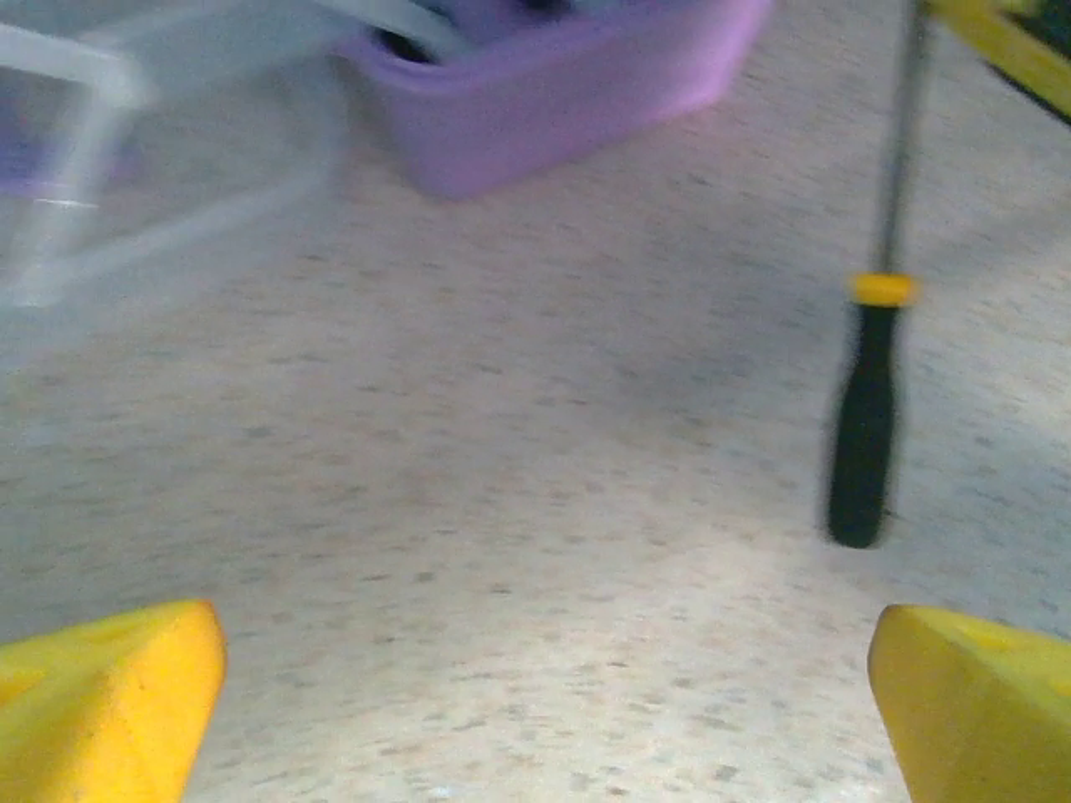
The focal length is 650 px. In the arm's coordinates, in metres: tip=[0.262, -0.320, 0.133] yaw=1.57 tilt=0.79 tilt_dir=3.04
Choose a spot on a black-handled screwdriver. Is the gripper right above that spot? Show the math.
Black-handled screwdriver: at (862, 420)
Going straight down, the gripper lands at: (508, 622)
Offset right in the image ≈ 0.070 m
Offset up in the image ≈ 0.042 m
Image right, in the arm's axes = (cos(yaw), sin(yaw)) = (cos(1.57), sin(1.57)) = (0.001, 1.000)
Image up, in the arm's axes = (-sin(yaw), cos(yaw)) = (-1.000, 0.001)
Move = offset right × image right + offset up × image up = 0.070 × (0.001, 1.000) + 0.042 × (-1.000, 0.001) = (-0.042, 0.070) m
Goal = tip + move = (0.262, -0.320) + (-0.042, 0.070) = (0.220, -0.250) m
Distance to move = √((-0.042)² + 0.070²) = 0.082 m
Lined up (within 0.02 m)? 0.082 ≥ 0.02, so no
